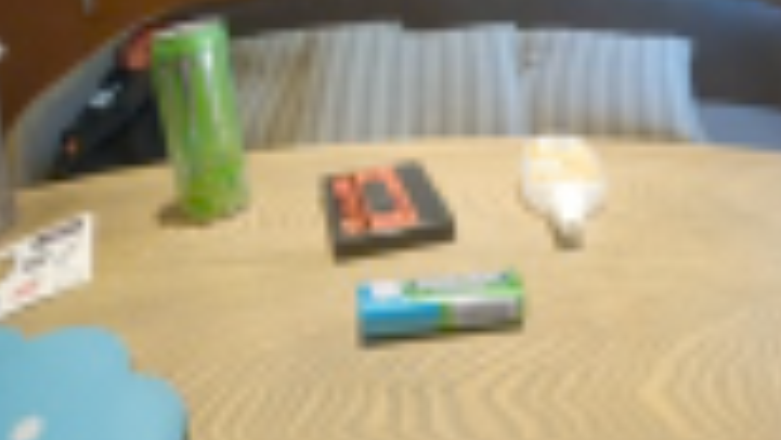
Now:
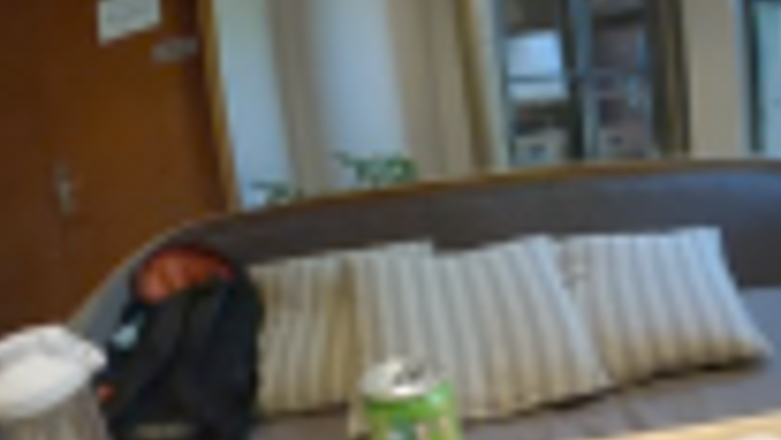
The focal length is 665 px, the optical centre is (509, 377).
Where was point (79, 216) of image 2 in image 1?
[96, 11]
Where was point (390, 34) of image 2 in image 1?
out of view
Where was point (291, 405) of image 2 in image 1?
hidden
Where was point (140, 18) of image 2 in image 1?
out of view
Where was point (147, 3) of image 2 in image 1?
out of view
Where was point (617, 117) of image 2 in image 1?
out of view
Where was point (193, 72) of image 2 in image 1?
out of view
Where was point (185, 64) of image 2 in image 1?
out of view
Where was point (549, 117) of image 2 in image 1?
out of view
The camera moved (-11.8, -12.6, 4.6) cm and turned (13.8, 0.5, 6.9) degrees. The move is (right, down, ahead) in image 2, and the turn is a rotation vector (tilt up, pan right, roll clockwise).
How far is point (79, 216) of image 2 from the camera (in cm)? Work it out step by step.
Same point in image 1: (96, 11)
Lens distortion: too large to triangulate
Depth by eye ≈ 249.1 cm
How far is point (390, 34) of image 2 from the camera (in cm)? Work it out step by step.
Same point in image 1: out of view, so can't triangulate
Depth by eye ≈ 242.5 cm
